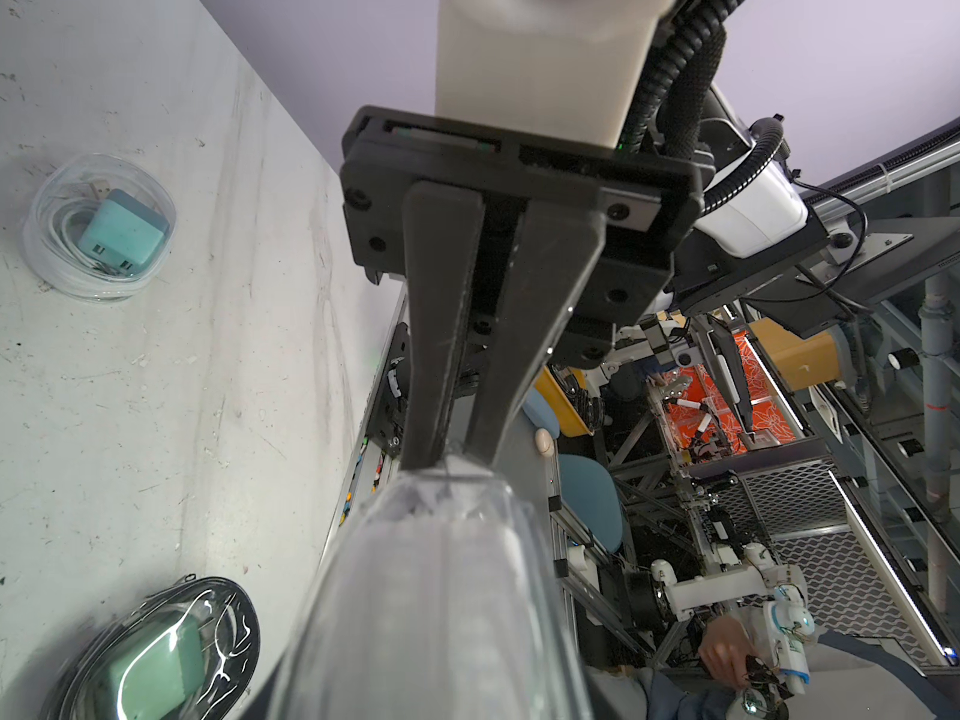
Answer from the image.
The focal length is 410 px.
Robot, how far forward along the approach axis is the teal adapter from your fingertips?
Answer:
9.2 inches more.
Should the end effector go left or right so it's aligned with the teal adapter?
Answer:
left
